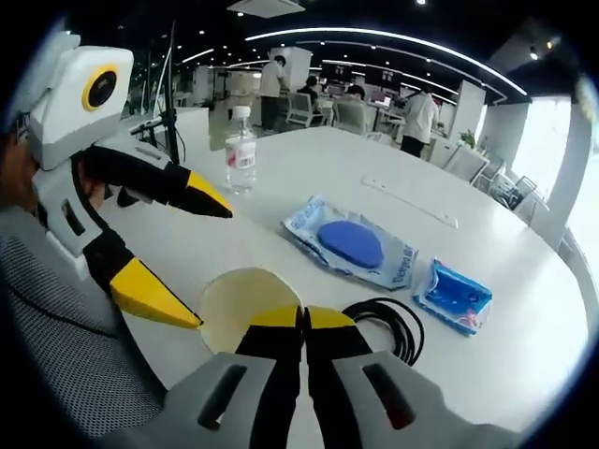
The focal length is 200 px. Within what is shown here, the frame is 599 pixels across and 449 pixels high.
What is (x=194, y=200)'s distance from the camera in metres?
0.135

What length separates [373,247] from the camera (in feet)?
0.963

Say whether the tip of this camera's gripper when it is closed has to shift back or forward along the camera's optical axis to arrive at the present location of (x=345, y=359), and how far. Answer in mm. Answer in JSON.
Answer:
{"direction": "back", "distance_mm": 72}

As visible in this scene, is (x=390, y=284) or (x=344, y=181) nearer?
(x=390, y=284)

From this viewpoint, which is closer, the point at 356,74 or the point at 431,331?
the point at 431,331

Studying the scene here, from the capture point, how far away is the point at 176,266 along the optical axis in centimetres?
23.3

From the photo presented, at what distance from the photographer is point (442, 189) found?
0.582 meters

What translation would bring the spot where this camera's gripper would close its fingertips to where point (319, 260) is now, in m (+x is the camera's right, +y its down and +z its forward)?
(0.013, 0.000, 0.147)

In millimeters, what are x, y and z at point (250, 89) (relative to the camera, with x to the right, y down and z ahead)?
(-1412, -3585, 4413)

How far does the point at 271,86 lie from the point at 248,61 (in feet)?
9.765

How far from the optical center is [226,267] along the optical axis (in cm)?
24.9

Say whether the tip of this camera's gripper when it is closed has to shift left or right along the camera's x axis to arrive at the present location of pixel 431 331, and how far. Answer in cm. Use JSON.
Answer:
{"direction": "right", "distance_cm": 16.0}

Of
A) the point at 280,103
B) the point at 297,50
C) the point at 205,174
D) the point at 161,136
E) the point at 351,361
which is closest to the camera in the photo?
the point at 351,361

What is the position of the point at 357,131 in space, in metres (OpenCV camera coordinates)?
(0.664, -1.070, 2.138)

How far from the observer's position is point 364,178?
0.529m

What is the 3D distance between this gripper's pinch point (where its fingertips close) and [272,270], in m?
0.137

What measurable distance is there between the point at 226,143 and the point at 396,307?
0.381 m

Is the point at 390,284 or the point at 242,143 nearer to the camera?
the point at 390,284

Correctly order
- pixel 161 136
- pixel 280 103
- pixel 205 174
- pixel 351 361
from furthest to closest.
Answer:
pixel 280 103
pixel 161 136
pixel 205 174
pixel 351 361

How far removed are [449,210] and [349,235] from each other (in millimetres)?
394

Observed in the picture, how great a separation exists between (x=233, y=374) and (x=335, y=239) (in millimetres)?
262

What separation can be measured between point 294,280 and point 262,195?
0.682 ft

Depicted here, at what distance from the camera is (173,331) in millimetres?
162

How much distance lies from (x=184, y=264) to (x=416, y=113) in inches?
110.20

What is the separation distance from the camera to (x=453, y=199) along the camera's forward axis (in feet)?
1.743

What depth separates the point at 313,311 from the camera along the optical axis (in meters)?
0.103

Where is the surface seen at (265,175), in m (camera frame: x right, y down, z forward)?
(-0.090, -0.111, 0.469)
